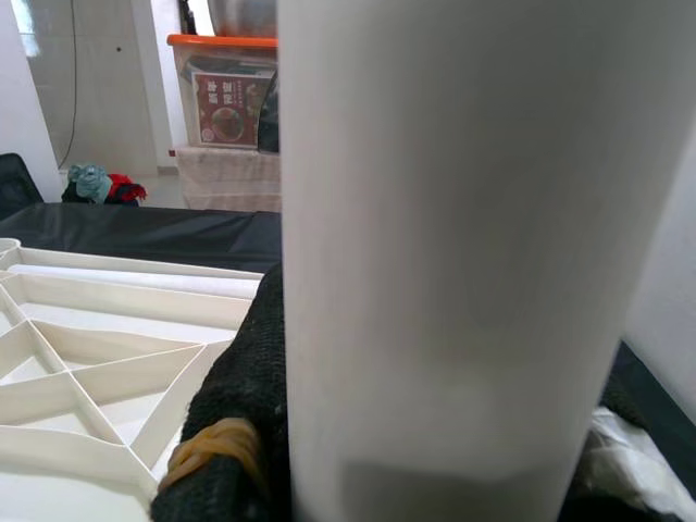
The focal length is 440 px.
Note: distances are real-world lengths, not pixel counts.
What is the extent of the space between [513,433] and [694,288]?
43.2 centimetres

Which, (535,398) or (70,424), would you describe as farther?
(70,424)

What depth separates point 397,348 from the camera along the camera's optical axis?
6.0cm

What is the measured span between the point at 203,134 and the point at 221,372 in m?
1.167

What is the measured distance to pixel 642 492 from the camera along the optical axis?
0.209 ft

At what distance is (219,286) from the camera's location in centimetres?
40.8

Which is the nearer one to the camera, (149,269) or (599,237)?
(599,237)

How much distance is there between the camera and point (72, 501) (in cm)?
23.9

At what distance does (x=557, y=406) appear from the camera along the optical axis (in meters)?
0.062

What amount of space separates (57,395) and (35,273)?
0.590ft

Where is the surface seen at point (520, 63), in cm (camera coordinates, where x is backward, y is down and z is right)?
(-4.6, -2.0, 1.8)

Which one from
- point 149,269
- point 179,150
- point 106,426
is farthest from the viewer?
point 179,150

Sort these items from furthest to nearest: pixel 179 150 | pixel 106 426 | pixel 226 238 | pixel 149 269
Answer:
1. pixel 179 150
2. pixel 226 238
3. pixel 149 269
4. pixel 106 426

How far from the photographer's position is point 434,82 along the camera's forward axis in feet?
0.154

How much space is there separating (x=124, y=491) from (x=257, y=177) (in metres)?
0.956

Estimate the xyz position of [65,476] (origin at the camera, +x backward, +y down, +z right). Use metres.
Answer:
(-0.251, 0.124, -0.161)

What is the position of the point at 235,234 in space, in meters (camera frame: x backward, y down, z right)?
(-0.627, -0.034, -0.161)

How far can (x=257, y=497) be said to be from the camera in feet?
0.224

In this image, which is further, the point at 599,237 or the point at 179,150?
the point at 179,150

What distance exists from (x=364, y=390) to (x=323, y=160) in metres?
0.034

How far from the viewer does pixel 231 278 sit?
414 mm

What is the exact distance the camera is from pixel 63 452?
0.256m
